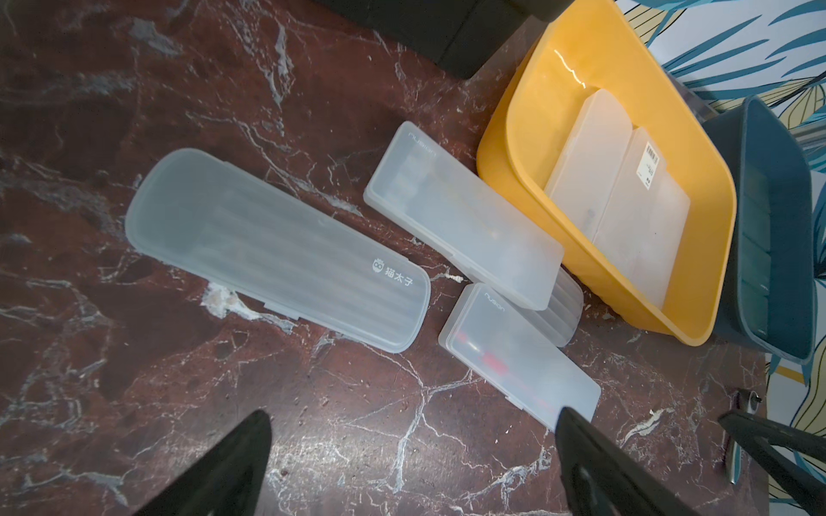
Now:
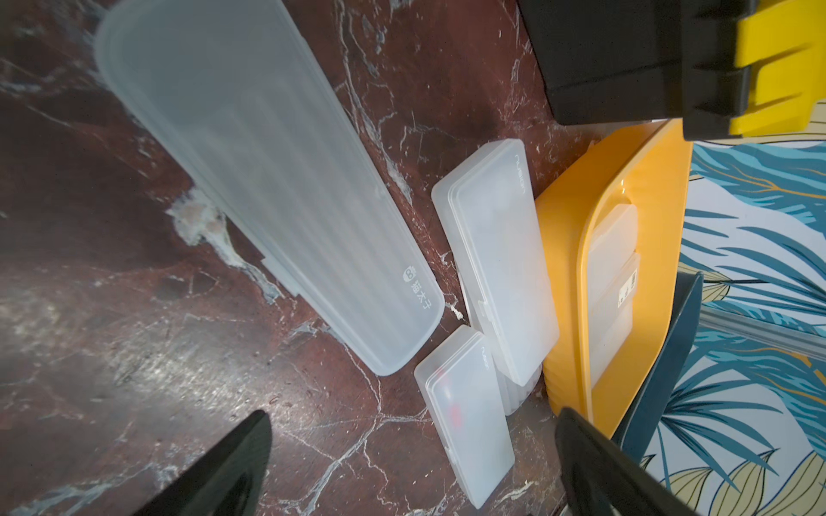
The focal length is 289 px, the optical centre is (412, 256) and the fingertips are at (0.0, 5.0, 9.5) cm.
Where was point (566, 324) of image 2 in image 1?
[564, 236]
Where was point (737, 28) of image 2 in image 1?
out of view
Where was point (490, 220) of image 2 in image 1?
[419, 193]
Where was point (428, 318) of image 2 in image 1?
[418, 292]
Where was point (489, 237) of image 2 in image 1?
[425, 206]
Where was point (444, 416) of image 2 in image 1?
[481, 368]
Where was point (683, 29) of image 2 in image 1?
out of view
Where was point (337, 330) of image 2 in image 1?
[346, 333]
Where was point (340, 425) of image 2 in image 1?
[391, 407]
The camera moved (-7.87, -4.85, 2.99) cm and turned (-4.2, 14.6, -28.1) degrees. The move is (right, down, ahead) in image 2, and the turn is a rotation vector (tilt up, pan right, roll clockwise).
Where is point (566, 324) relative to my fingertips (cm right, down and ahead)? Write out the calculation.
Match in image 1: (564, 236)
Lens distortion: small
Without the rotation = (564, 236) rotated by (4.2, -14.6, 28.1) degrees = (479, 269)
Shift in x = 479 − 566 = -87 px
Pixels from centre = 479 − 412 = 67 px
Depth = (focal length × move right − pixels from centre × move ahead) ÷ shift = (289 × (-7.87) − 67 × 2.99) ÷ (-87) = (-2274.43 − 200.33) ÷ (-87) = -2474.76 ÷ (-87) = 28.4 cm
Right of the camera ≈ 15.2 cm
Down from the camera ≈ 6.2 cm
Offset = (right, down, depth) − fingertips = (15.2, 6.2, 28.4) − (0.0, 5.0, 9.5) = (15.2, 1.2, 18.9) cm
Between the fingers? no
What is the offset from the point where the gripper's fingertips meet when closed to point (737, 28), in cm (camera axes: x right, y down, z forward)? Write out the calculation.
Match in image 1: out of view, so can't triangulate
Depth by eye ≈ 14.5 cm
Right of the camera ≈ 16.4 cm
Down from the camera ≈ -10.8 cm
Offset = (right, down, depth) − fingertips = (16.4, -10.8, 14.5) − (0.0, 5.0, 9.5) = (16.4, -15.8, 5.0) cm
Between the fingers? no
